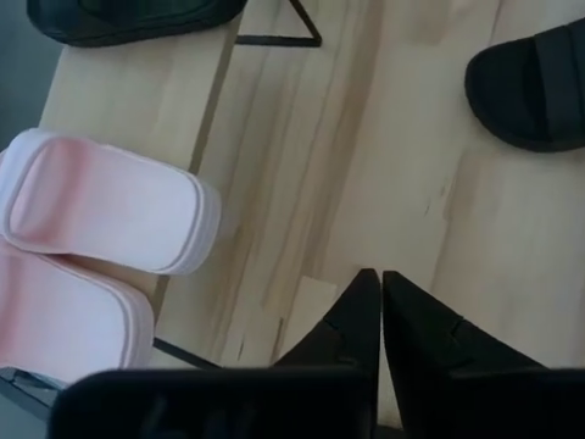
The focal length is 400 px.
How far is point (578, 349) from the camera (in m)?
0.331
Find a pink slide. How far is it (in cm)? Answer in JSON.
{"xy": [82, 199], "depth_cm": 30.5}
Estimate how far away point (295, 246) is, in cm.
43.2
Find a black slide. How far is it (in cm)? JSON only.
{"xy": [88, 23], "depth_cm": 33.4}
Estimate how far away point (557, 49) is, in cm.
32.0
